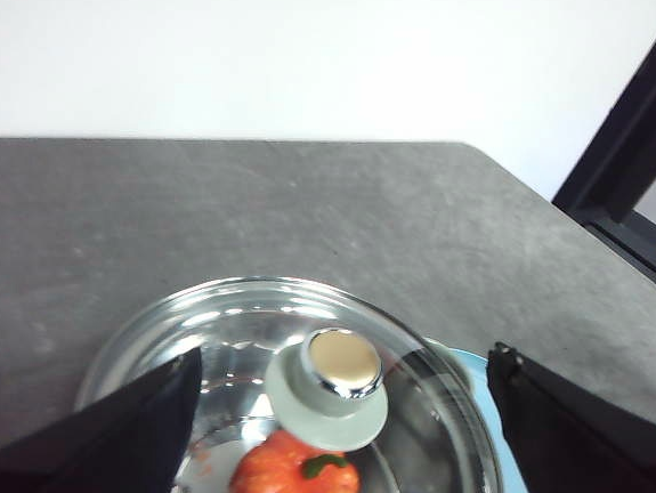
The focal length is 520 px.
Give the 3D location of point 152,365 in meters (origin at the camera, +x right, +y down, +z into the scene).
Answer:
(-0.103, 0.070, 0.307)

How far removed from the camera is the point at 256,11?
28.71 inches

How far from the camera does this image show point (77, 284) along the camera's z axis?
1.665 ft

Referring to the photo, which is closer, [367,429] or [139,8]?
[367,429]

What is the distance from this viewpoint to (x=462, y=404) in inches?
14.07

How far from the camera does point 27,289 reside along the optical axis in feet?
1.597

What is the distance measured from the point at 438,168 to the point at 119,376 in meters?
0.847

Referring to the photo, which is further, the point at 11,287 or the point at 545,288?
the point at 545,288

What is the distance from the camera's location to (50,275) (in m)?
0.507

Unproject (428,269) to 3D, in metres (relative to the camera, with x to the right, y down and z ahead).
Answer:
(0.141, 0.033, 0.723)

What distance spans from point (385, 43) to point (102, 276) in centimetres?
61.5

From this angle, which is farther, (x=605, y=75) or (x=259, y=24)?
(x=605, y=75)

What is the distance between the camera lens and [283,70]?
2.672 feet

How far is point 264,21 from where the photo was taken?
745mm

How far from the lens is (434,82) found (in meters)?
1.019

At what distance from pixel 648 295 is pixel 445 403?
2.243 ft

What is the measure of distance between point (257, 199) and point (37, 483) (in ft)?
2.176

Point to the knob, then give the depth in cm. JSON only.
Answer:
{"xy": [339, 377], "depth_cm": 26.0}

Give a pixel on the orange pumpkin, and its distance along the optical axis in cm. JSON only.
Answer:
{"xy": [291, 490], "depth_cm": 29.8}
